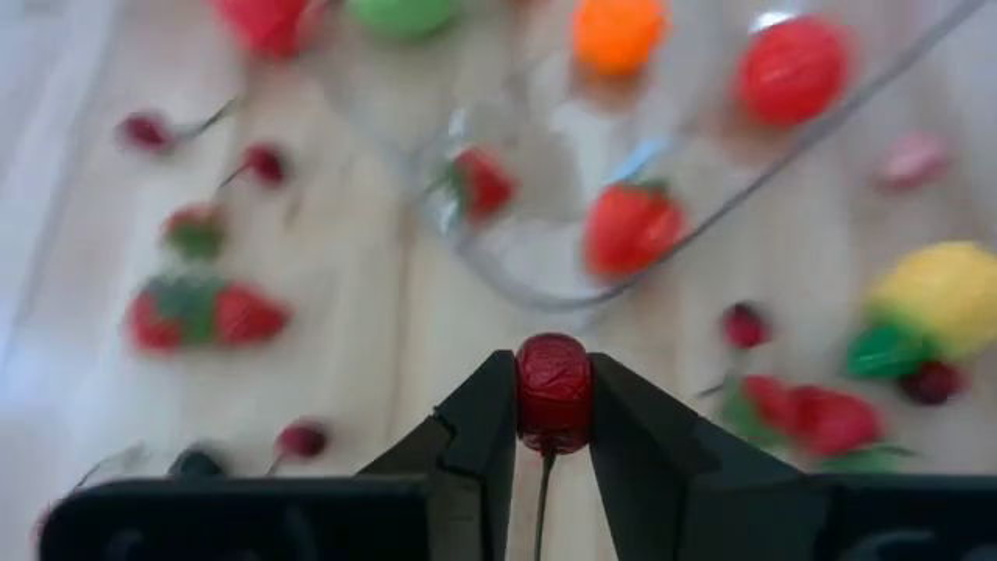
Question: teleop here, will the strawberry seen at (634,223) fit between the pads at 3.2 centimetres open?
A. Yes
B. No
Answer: B

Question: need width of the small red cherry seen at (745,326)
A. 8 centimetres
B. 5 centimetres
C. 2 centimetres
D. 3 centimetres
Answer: C

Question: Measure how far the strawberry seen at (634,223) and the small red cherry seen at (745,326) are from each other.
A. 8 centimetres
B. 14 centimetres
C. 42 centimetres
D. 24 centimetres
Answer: A

